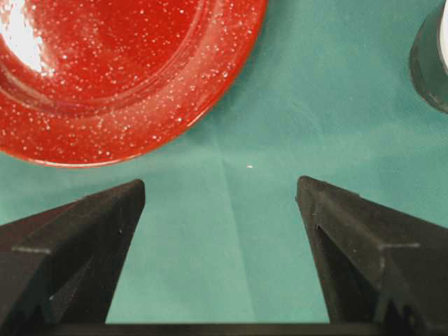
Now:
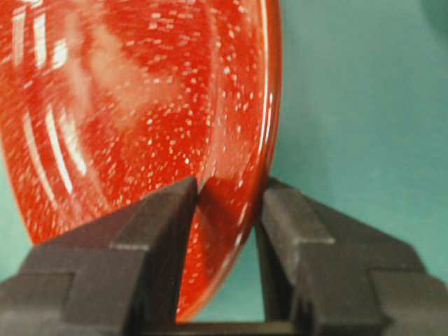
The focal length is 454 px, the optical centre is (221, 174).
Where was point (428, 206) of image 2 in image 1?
[300, 17]
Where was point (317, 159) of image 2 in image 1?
out of view
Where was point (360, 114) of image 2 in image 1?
out of view
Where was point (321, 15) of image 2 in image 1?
out of view
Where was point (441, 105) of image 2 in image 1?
out of view
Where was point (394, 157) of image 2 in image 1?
out of view
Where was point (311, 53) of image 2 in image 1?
out of view
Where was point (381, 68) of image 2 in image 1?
out of view
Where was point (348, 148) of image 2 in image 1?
out of view
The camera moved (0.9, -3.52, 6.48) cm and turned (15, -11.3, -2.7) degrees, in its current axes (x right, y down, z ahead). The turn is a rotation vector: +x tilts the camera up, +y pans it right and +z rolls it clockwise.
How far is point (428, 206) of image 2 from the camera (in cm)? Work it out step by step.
Same point in image 1: (300, 17)
Lens distortion: small
Without the rotation = (300, 17) rotated by (-15, 11.3, 2.7) degrees = (395, 143)
Shift in y = 143 - 206 = -63 px
Pixels from centre = 143 - 174 = -31 px
Depth = (focal length * move down - pixels from centre * move ahead) / shift = (454 * (-3.52) - (-31) * 6.48) / (-63) = (-1598.08 - (-200.88)) / (-63) = -1397.2 / (-63) = 22.2 cm
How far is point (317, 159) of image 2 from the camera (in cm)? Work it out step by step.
Same point in image 1: out of view, so can't triangulate
Depth ≈ 24.2 cm
